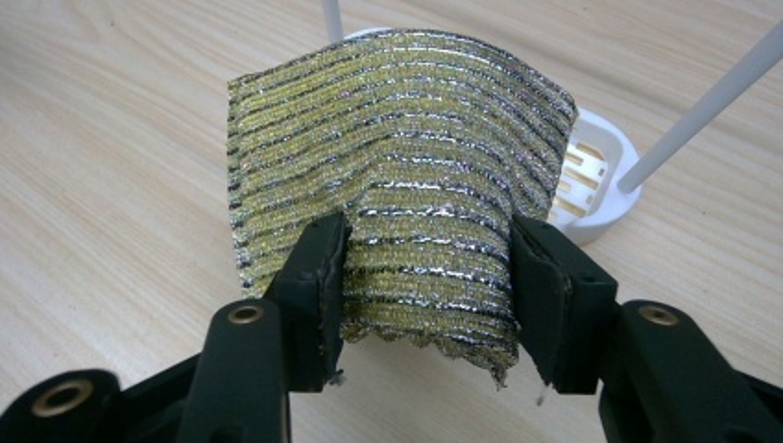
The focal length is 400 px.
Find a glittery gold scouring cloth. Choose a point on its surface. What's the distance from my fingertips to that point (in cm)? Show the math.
Where the fingertips would meet: pixel (422, 244), depth ≈ 11.2 cm
Glittery gold scouring cloth: pixel (403, 130), depth ≈ 9.6 cm
Forward = object depth - fingertip depth = 9.6 - 11.2 = -1.6 cm
Right of the fingertips ≈ -0.6 cm
Down from the fingertips ≈ -2.8 cm
Straight-line distance = sqrt(forward^2 + right^2 + down^2) = sqrt((-1.6)^2 + (-0.6)^2 + (-2.8)^2) = 3.3 cm
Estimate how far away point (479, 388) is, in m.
0.172
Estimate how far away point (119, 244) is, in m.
0.205
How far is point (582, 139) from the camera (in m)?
0.207
